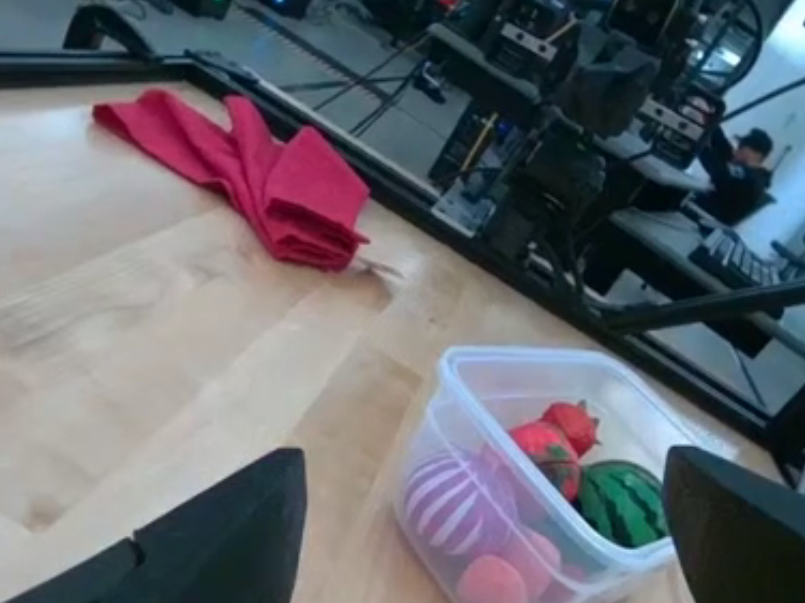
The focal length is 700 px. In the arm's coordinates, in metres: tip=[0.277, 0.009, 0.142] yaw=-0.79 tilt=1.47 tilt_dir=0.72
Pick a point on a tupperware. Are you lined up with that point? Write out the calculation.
Tupperware: pixel (533, 496)
Going straight down, the gripper lands: below the image
Offset right in the image ~ 0.077 m
Offset up in the image ~ 0.128 m
Image right, in the arm's axes = (cos(yaw), sin(yaw)) = (cos(-0.79), sin(-0.79)) = (0.704, -0.710)
Image up, in the arm's axes = (-sin(yaw), cos(yaw)) = (0.710, 0.704)
Move = offset right * image right + offset up * image up = 0.077 * (0.704, -0.710) + 0.128 * (0.710, 0.704) = (0.145, 0.035) m
Target = tip + move = (0.277, 0.009) + (0.145, 0.035) = (0.422, 0.044) m
Length of the move = sqrt(0.145**2 + 0.035**2) = 0.149 m
Lined up (within 0.02 m)? 0.149 >= 0.02, so no
